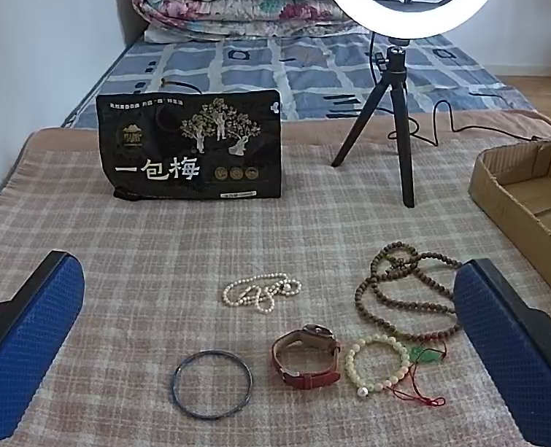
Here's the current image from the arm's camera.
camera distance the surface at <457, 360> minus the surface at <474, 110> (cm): -45
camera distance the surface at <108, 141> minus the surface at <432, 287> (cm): 8
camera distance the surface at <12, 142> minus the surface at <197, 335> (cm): 22
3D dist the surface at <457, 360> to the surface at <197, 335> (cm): 24
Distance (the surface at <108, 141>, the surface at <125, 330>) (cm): 25
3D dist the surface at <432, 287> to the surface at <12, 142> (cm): 65
